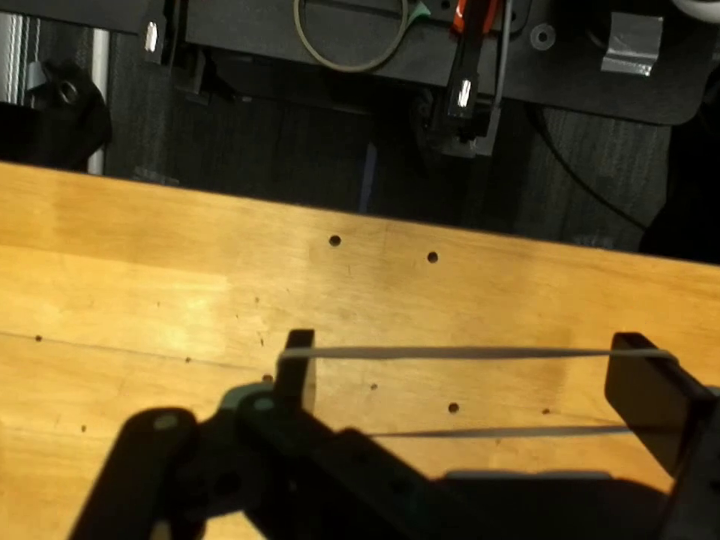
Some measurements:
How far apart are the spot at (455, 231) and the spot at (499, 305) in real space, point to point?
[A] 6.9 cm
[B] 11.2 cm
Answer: A
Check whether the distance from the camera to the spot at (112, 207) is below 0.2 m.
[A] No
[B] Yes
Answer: A
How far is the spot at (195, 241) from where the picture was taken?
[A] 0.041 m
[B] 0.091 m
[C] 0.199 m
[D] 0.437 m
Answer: D
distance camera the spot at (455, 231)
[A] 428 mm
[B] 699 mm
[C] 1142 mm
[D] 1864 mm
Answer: A
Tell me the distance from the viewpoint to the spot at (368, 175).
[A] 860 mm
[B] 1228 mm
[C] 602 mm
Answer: B
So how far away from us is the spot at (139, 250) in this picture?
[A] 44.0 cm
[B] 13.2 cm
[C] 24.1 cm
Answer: A
